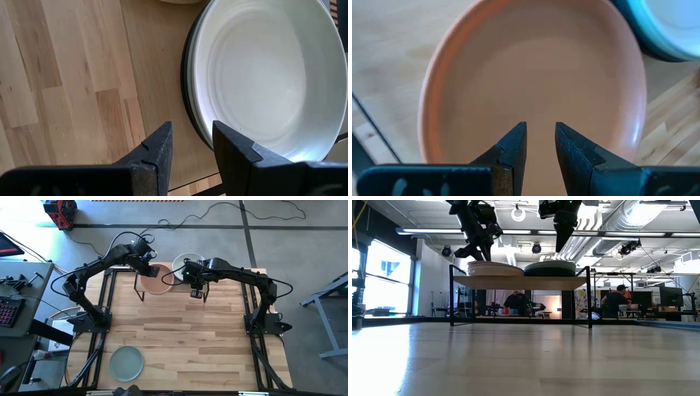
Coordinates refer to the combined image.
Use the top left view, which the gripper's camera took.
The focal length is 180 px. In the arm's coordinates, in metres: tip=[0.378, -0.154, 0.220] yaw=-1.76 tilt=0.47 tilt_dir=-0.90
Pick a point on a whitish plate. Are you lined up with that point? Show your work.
Whitish plate: pixel (263, 73)
Spot straight below the gripper: (163, 115)
Offset right in the image ≈ 0.105 m
Offset up in the image ≈ 0.044 m
Image right, in the arm's axes = (cos(yaw), sin(yaw)) = (cos(-1.76), sin(-1.76)) = (-0.188, -0.982)
Image up, in the arm's axes = (-sin(yaw), cos(yaw)) = (0.982, -0.188)
Move = offset right × image right + offset up × image up = 0.105 × (-0.188, -0.982) + 0.044 × (0.982, -0.188) = (0.023, -0.111) m
New position = tip + move = (0.378, -0.154) + (0.023, -0.111) = (0.401, -0.265) m
Length of the move = √(0.023² + (-0.111)²) = 0.113 m
Lined up (within 0.02 m)? 0.113 ≥ 0.02, so no
